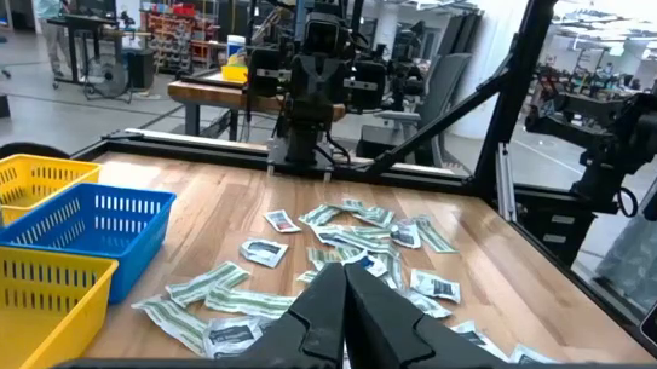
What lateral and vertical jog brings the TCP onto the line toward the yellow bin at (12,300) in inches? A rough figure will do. 10 left, then 5 down
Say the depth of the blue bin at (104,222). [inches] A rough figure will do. 18
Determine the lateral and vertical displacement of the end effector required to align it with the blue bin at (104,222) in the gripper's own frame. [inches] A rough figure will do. 10 left, then 4 down
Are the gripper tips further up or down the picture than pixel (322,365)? up
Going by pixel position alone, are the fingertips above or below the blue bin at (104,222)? below
